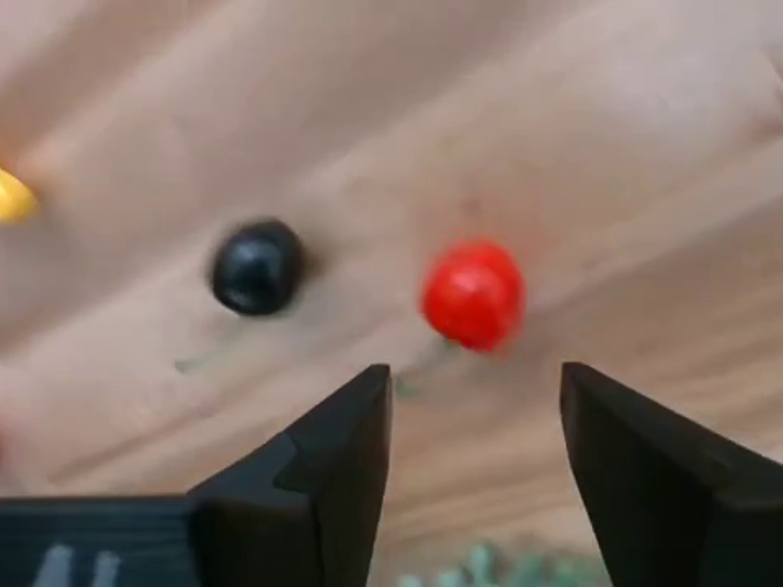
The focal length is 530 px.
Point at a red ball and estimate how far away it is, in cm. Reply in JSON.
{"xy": [473, 294], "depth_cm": 12.0}
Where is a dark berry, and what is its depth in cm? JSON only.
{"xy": [258, 266], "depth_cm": 12.6}
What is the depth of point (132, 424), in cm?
17.4
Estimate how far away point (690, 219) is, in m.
0.123
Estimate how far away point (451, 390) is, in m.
0.150
